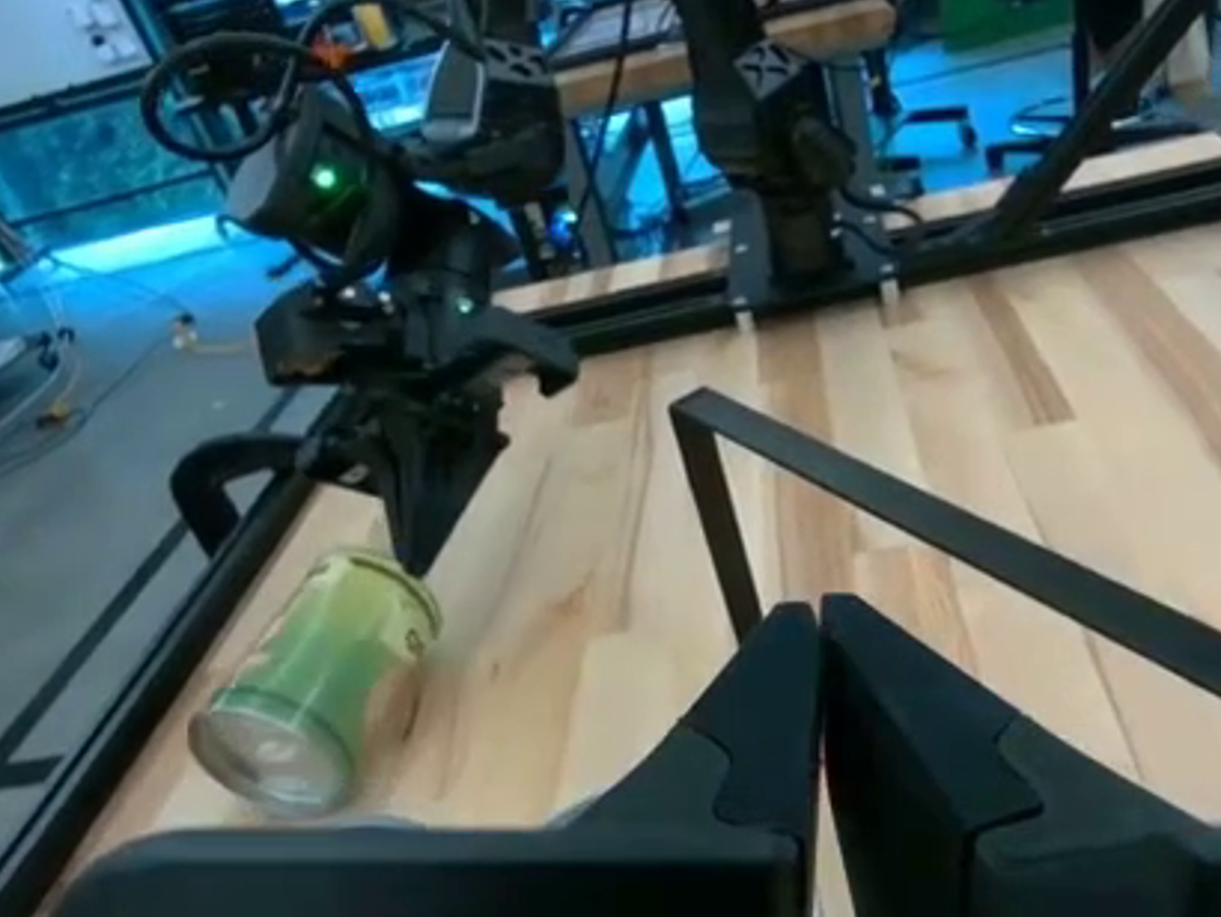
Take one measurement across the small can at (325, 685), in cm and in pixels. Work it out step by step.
Actual span ~ 6.2 cm
Opposite edges: (263, 636), (379, 728)
Apparent span = sqrt((379 - 263)**2 + (728 - 636)**2) = 148 px
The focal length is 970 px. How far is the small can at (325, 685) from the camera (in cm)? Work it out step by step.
Distance from the camera = focal length * actual span / apparent span = 970 * 6.2 / 148 = 40.6 cm
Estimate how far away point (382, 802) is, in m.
0.41
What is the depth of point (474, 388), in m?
0.47
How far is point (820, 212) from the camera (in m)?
0.70
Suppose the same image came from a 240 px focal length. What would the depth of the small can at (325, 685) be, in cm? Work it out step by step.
Distance from the camera = focal length * actual span / apparent span = 240 * 6.2 / 148 = 10.1 cm
